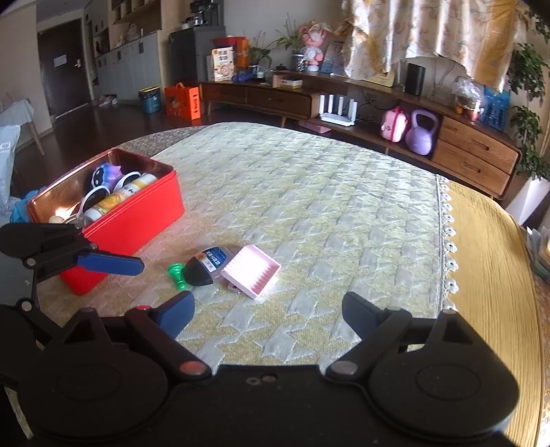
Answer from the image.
Give the range difference of the long wooden sideboard seen at (275,96) relative to the black speaker seen at (415,79). (in metres) Round it. Return JSON.
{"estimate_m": 0.4}

How far is it from the white router seen at (339,109) over to the teal bucket seen at (150,99), in metres? Round it. Return JSON.
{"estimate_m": 2.1}

What's the range from the camera to the orange box seen at (182,100), in metres? Round it. Return JSON.
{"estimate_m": 2.0}

Compared with the teal bucket seen at (150,99), is the white router seen at (339,109) closer to the camera? Return JSON.
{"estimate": true}

